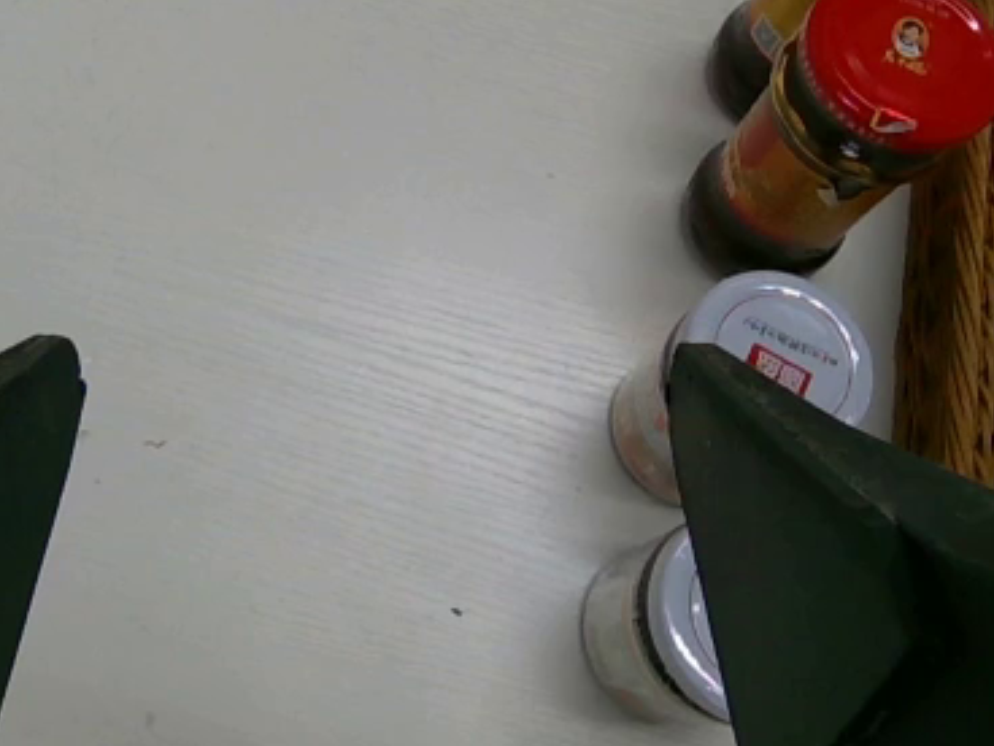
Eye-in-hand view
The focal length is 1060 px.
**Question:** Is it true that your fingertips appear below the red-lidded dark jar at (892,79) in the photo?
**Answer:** Yes

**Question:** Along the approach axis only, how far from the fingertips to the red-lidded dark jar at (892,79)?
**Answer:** 16.6 centimeters

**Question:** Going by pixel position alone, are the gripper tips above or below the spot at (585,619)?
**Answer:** Above

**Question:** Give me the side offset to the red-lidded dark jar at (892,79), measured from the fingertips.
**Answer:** Right by 15.5 centimeters

